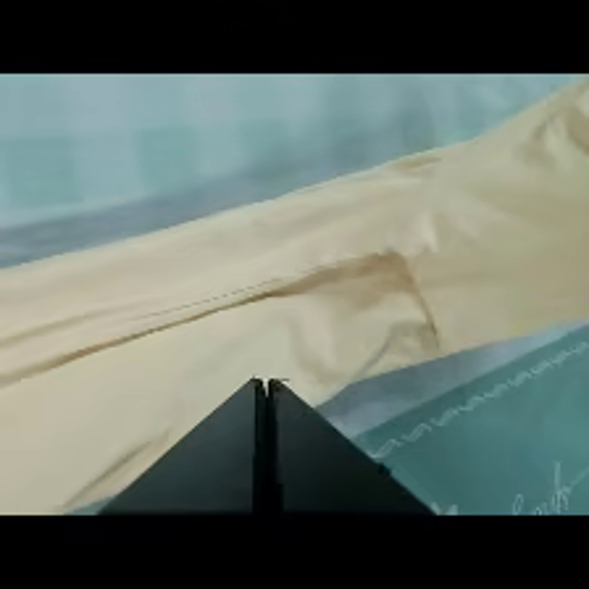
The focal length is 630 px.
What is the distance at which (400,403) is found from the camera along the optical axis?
0.465m

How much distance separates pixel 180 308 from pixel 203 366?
0.122ft

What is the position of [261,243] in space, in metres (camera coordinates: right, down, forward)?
(-0.008, -0.040, 0.408)

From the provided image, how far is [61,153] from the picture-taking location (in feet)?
1.125

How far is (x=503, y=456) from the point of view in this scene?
521mm

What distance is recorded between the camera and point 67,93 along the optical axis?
1.141 feet

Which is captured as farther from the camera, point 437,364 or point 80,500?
point 437,364

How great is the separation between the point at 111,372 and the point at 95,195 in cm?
9.8

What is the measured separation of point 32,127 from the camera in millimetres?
336

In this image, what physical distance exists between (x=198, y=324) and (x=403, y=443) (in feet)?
0.612

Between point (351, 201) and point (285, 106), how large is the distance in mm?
81

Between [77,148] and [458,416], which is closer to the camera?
[77,148]

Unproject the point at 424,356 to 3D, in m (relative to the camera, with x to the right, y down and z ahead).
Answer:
(0.115, 0.040, 0.485)

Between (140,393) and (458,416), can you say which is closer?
(140,393)

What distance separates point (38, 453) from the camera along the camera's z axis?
12.59 inches

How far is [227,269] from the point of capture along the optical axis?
0.392 m

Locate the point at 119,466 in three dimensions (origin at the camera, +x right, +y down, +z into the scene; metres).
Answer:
(-0.084, 0.088, 0.342)

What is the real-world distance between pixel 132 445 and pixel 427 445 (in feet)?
0.766

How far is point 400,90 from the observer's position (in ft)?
1.623

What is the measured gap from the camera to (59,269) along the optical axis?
1.101 feet

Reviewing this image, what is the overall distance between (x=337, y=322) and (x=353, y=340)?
0.018 m
